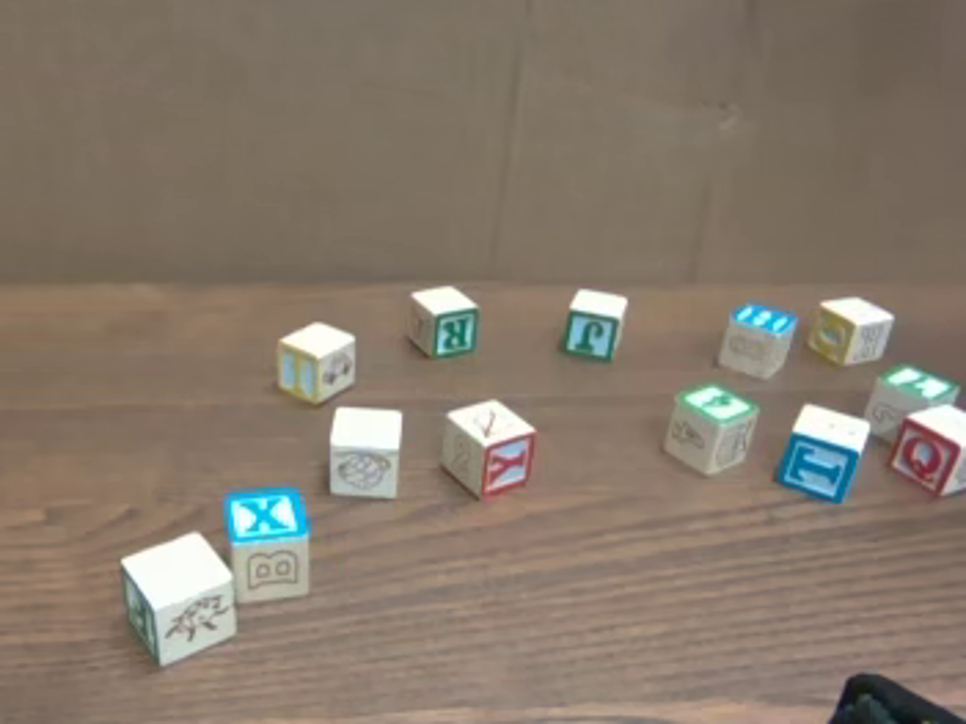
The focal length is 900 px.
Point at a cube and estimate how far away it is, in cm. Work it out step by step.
Position in the image: (174, 573)
Edge pixels: (161, 547), (199, 650)
Apparent span = √((199 − 161)² + (650 − 547)²) = 110 px
Physical span ≈ 3.9 cm
Depth = focal length × physical span / apparent span = 900 × 3.9 / 110 = 31.9 cm
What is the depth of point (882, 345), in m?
0.530
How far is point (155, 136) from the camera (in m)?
0.574
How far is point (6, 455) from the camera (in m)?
0.430
